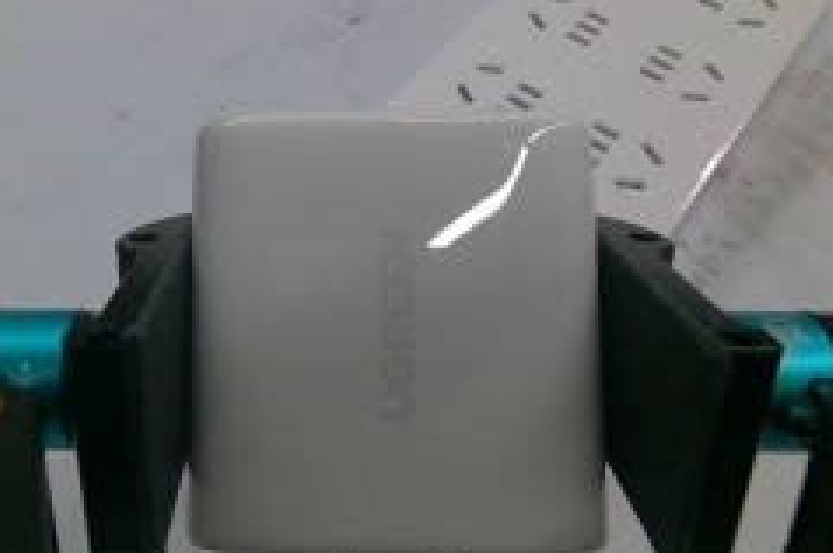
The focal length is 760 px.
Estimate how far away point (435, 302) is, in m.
0.093
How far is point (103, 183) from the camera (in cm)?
24.8
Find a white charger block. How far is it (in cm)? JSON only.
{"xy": [397, 372], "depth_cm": 9.2}
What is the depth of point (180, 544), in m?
0.188
